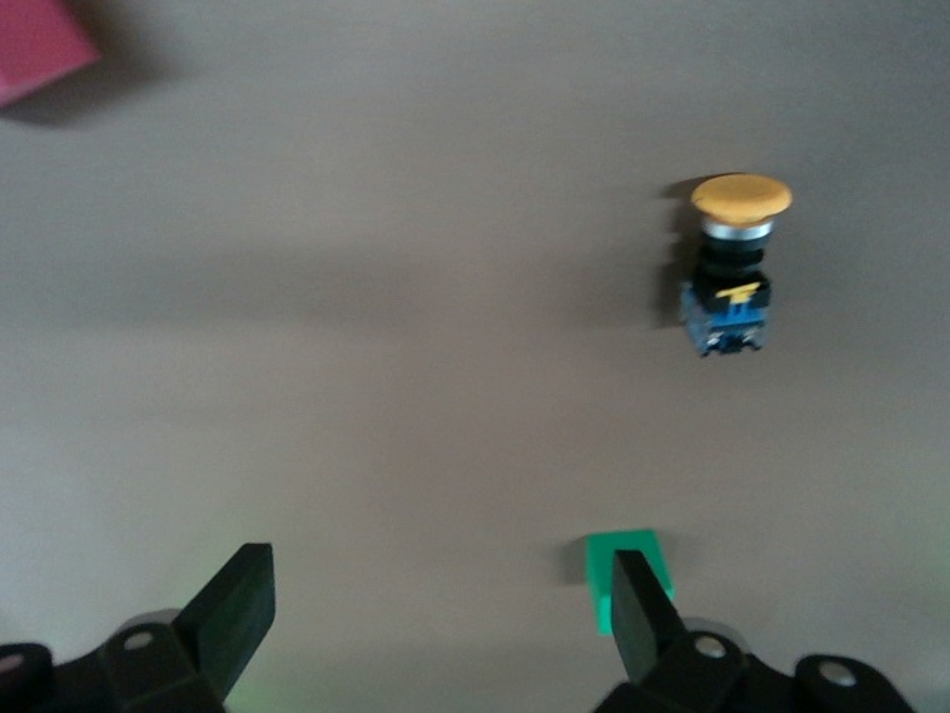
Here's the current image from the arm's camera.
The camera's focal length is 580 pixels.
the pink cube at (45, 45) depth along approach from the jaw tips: 4.0cm
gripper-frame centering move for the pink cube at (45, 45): 13.4cm to the left; 16.5cm up
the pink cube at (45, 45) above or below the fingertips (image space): above
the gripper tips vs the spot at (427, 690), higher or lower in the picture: higher
